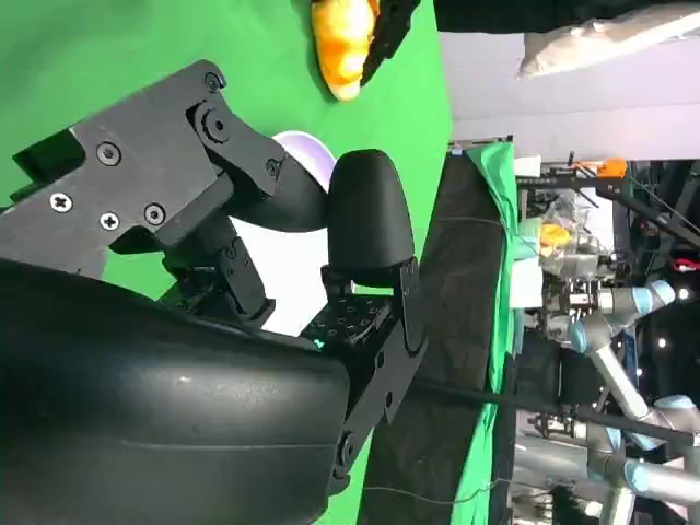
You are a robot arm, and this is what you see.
Operator: Is it the point at column 1, row 191 or the plate at column 300, row 147 that's closer to the camera? Answer in a sentence.
Robot: Of the point at column 1, row 191 and the plate at column 300, row 147, the camera is closer to the point at column 1, row 191.
Operator: Can you tell how far the point at column 368, row 28 is from the camera? Answer in a sentence.
Robot: Measured from the camera, the point at column 368, row 28 is 360 millimeters away.
Operator: Is the bread at column 345, row 44 set back farther from the camera than the point at column 153, row 268? Write 1 for yes and 0 for no.
Robot: 1
